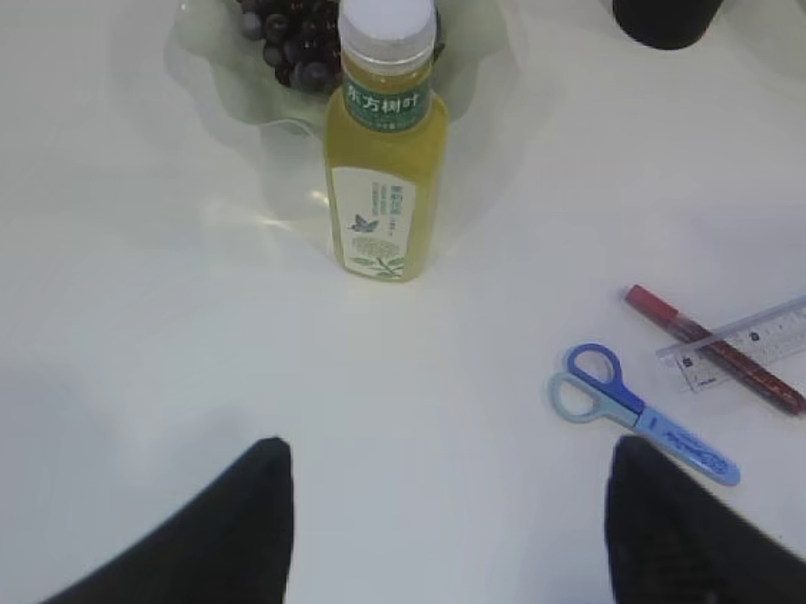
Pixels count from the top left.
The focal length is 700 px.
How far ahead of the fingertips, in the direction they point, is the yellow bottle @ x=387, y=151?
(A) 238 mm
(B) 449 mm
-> (A) 238 mm
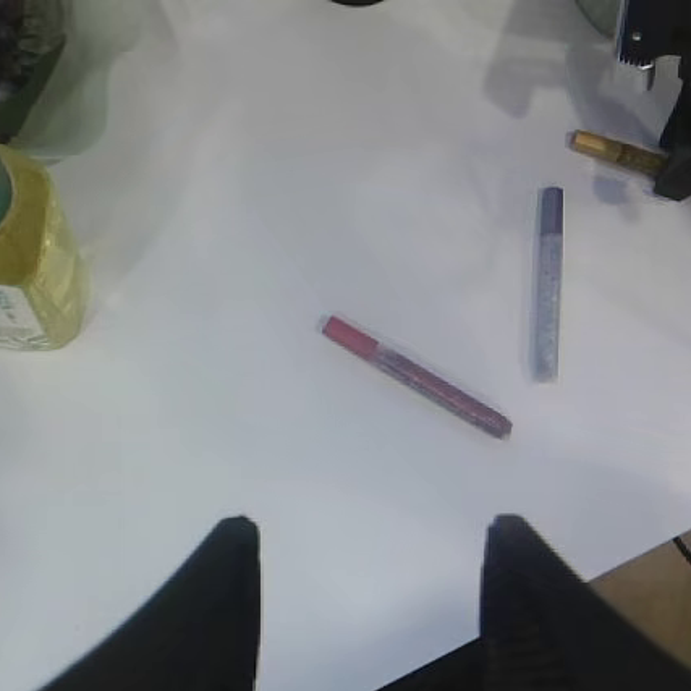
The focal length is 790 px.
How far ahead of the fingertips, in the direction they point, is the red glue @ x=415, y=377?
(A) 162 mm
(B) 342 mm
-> (B) 342 mm
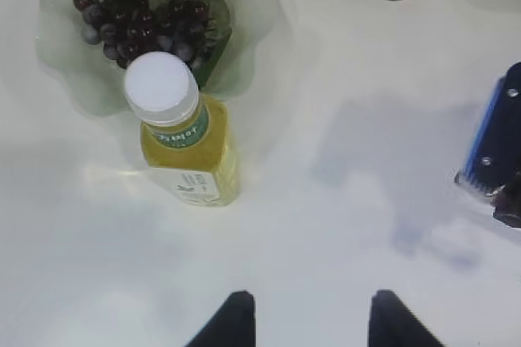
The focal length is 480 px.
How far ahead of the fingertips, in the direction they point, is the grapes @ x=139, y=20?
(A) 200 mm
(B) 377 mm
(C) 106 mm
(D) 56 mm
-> (B) 377 mm
